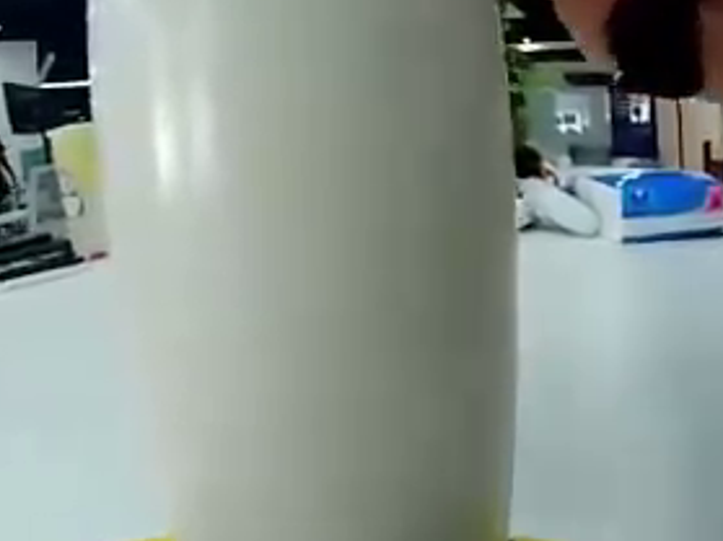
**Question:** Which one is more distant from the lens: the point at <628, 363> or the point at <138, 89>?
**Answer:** point at <628, 363>

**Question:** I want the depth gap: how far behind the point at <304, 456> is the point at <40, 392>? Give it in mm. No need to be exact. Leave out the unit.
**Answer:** 179

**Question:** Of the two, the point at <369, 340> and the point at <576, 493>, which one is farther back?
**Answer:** point at <576, 493>

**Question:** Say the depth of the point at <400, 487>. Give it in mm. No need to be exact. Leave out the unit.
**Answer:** 72

